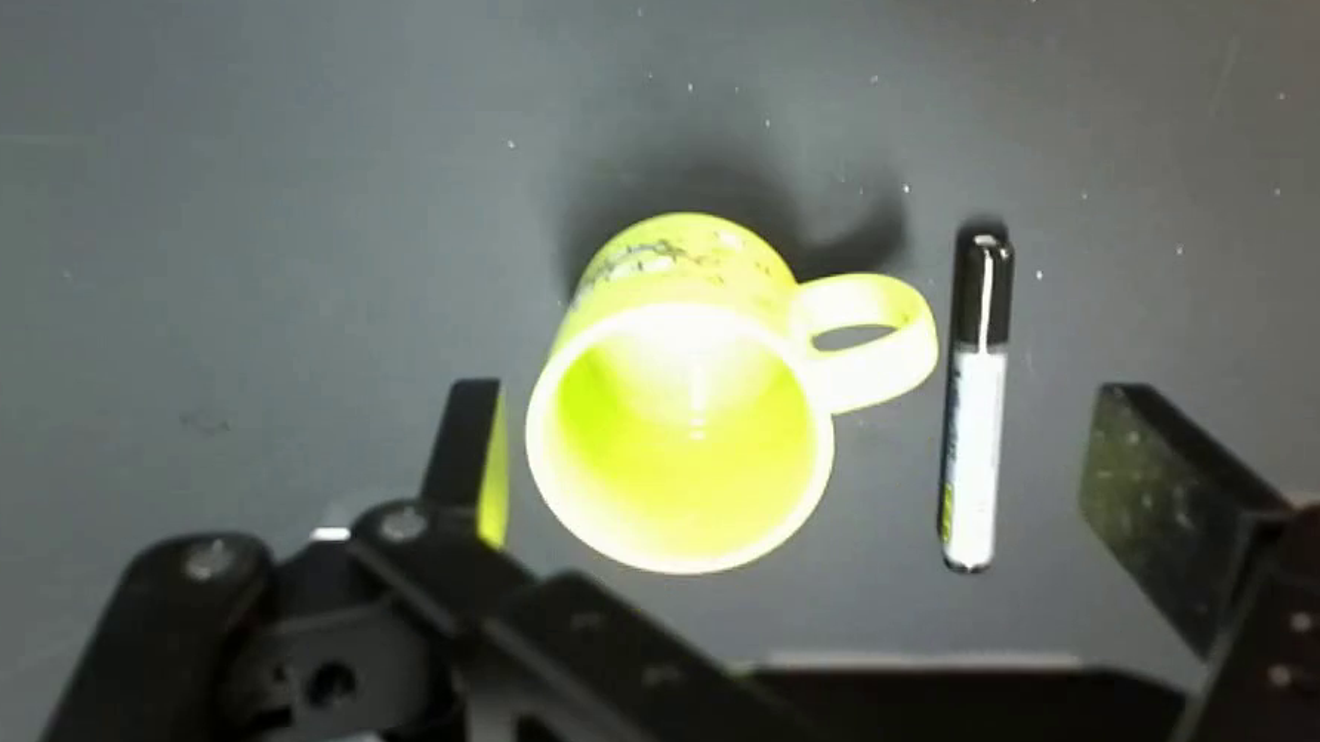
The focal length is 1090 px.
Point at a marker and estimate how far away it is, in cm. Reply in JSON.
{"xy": [974, 439], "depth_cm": 38.3}
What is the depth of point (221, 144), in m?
0.391
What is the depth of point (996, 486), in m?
0.409
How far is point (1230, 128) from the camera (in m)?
0.356
